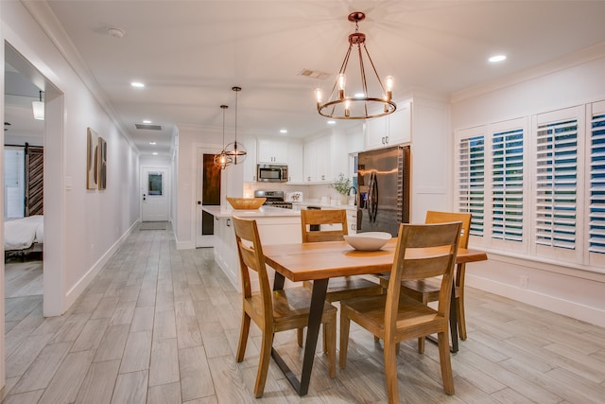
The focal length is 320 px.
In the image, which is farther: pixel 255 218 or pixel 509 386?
pixel 255 218

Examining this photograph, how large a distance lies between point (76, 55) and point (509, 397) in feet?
14.2

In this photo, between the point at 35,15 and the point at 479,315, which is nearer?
the point at 35,15

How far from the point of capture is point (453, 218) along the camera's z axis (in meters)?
2.53

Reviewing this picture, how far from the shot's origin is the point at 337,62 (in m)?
3.21

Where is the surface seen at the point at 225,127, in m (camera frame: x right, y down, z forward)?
(-1.52, -1.48, 6.30)

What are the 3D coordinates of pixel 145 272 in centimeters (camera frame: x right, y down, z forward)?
(-220, 98, 445)

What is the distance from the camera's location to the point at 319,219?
8.57 ft

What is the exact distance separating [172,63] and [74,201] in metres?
1.70

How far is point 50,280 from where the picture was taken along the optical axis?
9.20ft

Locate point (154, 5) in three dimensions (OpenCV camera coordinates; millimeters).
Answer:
(-1049, -1395, 2258)

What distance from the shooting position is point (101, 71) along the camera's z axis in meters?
3.49

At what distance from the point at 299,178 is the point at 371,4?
5434mm

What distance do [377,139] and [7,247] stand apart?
557 centimetres

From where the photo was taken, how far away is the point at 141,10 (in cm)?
233

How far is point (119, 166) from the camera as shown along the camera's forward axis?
6273mm

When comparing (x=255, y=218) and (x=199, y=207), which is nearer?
(x=255, y=218)

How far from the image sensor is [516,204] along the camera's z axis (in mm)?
3430

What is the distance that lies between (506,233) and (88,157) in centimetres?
482

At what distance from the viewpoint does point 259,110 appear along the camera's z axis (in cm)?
506

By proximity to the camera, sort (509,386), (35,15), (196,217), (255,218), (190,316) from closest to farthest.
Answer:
(509,386)
(35,15)
(190,316)
(255,218)
(196,217)

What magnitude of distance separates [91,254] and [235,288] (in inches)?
74.7

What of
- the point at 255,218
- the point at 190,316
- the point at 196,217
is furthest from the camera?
the point at 196,217
